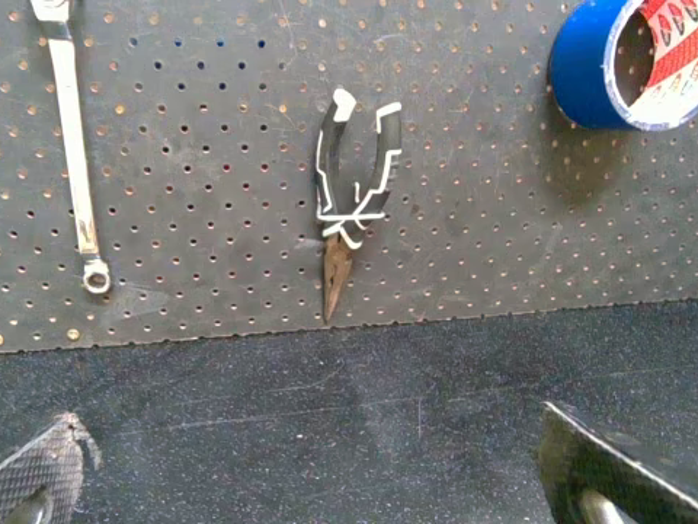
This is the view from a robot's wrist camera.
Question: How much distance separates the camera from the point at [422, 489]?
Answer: The depth is 10.4 inches.

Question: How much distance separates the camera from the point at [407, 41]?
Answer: The depth is 12.4 inches.

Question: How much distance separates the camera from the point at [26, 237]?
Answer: The depth is 11.5 inches.

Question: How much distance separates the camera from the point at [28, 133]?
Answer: The depth is 10.7 inches.

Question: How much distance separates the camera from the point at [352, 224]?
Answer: The depth is 13.0 inches.

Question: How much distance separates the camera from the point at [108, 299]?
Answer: The depth is 12.7 inches.

